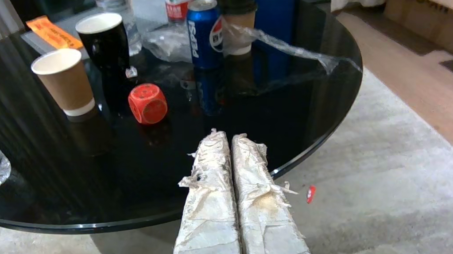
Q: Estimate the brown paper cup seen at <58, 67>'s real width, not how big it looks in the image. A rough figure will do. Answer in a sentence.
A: The real-world width of the brown paper cup seen at <58, 67> is close to 7 cm.
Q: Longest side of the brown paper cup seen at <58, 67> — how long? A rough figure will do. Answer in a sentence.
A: The physical length of the brown paper cup seen at <58, 67> comes to roughly 11 cm.
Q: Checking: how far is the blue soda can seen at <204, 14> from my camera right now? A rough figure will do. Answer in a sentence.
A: The depth at the blue soda can seen at <204, 14> is 50 cm.
